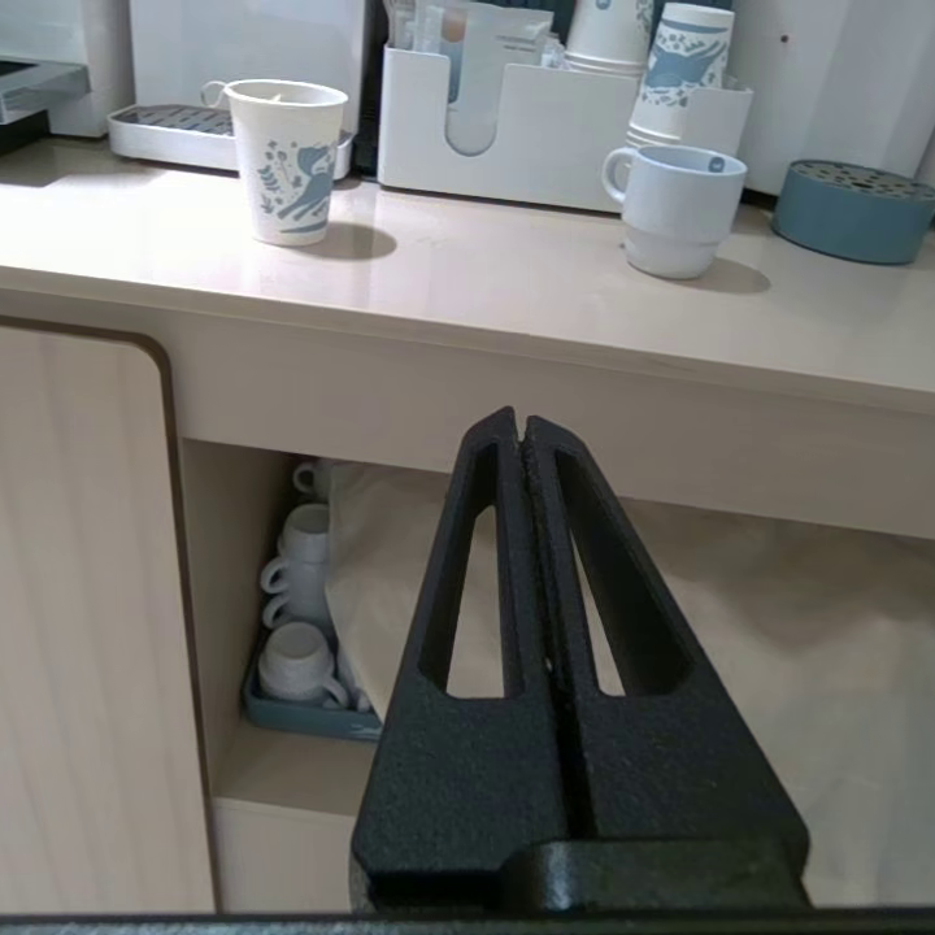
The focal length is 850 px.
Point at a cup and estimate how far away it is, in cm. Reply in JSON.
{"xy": [681, 196], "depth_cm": 54.1}
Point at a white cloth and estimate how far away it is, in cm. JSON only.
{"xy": [882, 638], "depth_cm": 73.1}
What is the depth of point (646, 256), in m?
0.574
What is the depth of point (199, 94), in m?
0.711
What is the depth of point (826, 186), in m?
0.653
